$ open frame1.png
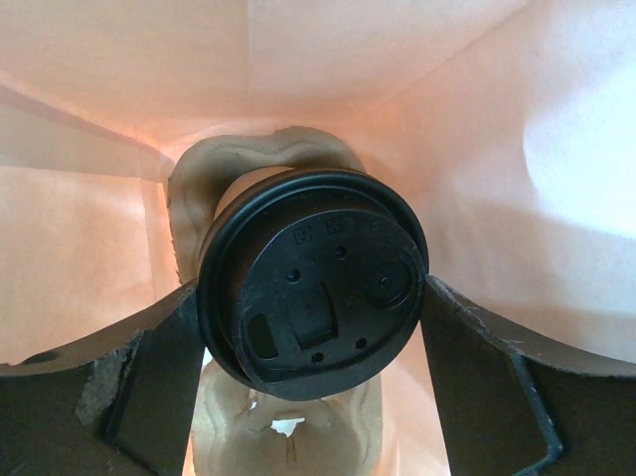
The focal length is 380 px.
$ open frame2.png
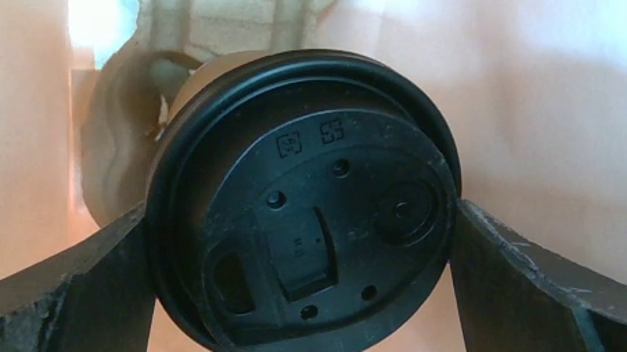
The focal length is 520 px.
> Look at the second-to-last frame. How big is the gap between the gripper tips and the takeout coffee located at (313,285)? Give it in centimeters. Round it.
3cm.
